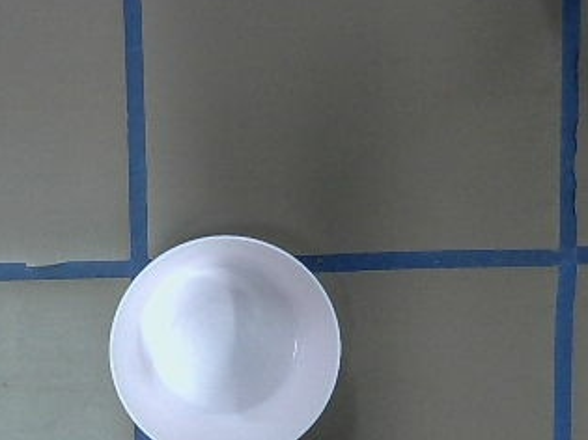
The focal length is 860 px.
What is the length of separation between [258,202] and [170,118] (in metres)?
0.067

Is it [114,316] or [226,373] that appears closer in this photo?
[114,316]

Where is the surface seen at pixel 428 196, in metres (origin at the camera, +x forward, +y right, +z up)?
(0.498, 0.074, 0.012)

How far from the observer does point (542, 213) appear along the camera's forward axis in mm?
506

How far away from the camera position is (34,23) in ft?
1.547

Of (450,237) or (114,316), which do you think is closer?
(114,316)

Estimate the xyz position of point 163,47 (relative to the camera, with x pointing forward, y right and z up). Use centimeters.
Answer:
(48.0, -7.2, 9.5)

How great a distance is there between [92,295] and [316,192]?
0.453ft

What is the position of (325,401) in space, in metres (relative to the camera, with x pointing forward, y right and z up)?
(0.451, 0.017, -0.095)

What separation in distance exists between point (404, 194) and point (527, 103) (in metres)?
0.084

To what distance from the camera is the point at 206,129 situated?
1.584 ft

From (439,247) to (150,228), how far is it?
0.162 meters

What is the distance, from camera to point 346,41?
0.492m

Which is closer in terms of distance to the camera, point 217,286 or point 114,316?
point 114,316

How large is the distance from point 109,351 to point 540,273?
247 mm

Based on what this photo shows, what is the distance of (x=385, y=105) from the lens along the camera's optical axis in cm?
49.5

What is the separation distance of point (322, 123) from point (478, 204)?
98 millimetres

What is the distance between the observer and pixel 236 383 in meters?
0.484

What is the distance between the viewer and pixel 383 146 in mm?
495

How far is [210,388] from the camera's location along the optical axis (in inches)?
18.99

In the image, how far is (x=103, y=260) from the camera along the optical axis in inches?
18.75
